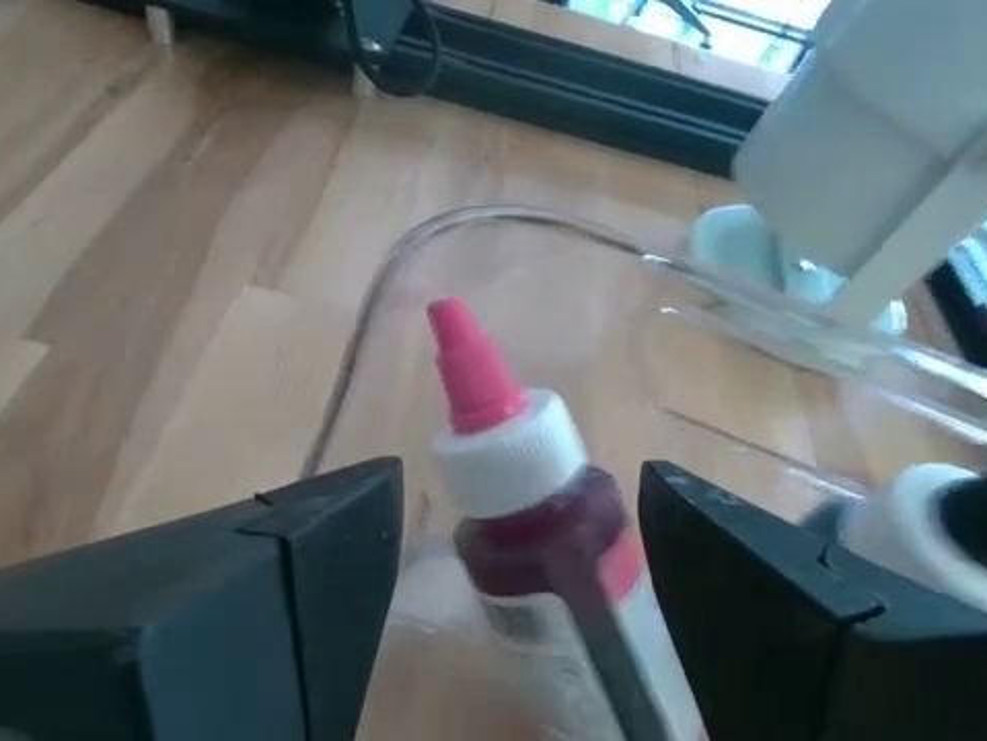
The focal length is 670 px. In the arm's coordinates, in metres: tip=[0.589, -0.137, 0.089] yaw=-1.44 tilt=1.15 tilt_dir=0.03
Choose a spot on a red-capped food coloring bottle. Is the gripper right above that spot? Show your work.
Red-capped food coloring bottle: at (517, 484)
Going straight down, the gripper lands at: (513, 521)
Error right in the picture: about 0.000 m
Error up in the picture: about 0.005 m
Picture right, in the arm's axes = (cos(yaw), sin(yaw)) = (cos(-1.44), sin(-1.44)) = (0.130, -0.991)
Picture up, in the arm's axes = (-sin(yaw), cos(yaw)) = (0.991, 0.130)
Move = error right * picture right + error up * picture up = 0.000 * (0.130, -0.991) + 0.005 * (0.991, 0.130) = (0.005, 0.001) m
Goal = tip + move = (0.589, -0.137) + (0.005, 0.001) = (0.594, -0.136) m
Distance to move = sqrt(0.005^2 + 0.001^2) = 0.005 m
Lined up (within 0.02 m)? 0.005 < 0.02, so yes
